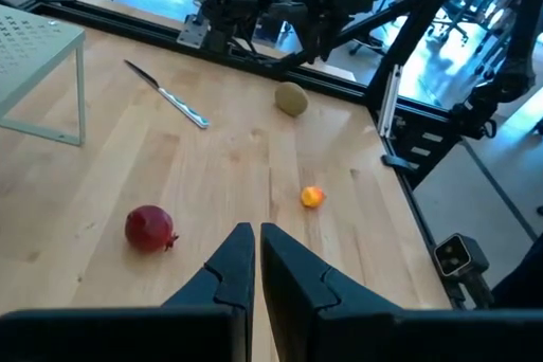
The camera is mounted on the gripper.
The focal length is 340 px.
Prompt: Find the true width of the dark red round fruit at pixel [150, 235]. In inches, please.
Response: Around 1.9 inches across.

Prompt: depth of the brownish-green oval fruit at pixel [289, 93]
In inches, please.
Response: The camera is 25.0 inches from the brownish-green oval fruit at pixel [289, 93].

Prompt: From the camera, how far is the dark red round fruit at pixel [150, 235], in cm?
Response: Maybe 34.0 centimetres.

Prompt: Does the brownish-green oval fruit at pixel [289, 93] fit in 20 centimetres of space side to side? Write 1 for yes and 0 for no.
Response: 1

